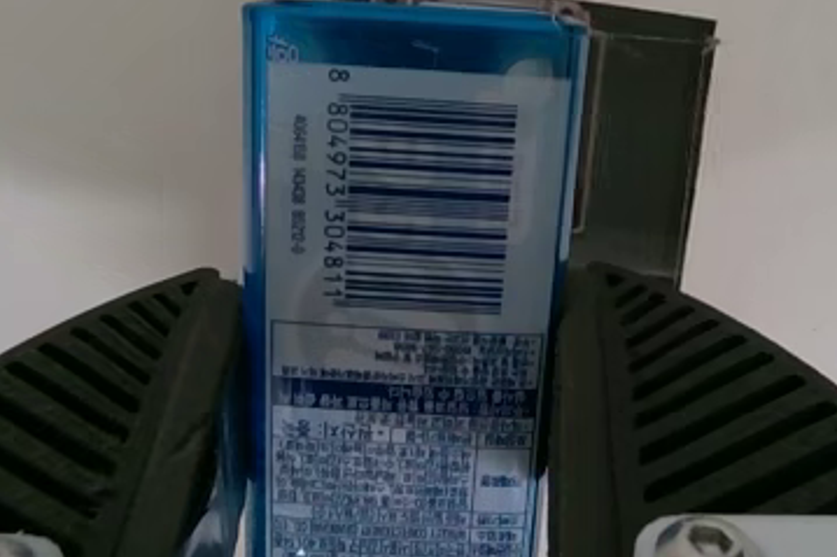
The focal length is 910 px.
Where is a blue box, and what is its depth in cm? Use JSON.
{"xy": [413, 311], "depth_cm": 11.3}
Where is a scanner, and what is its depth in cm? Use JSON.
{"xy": [644, 145], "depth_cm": 16.7}
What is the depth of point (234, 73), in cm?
15.7
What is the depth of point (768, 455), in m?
0.09
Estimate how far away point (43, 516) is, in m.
0.08
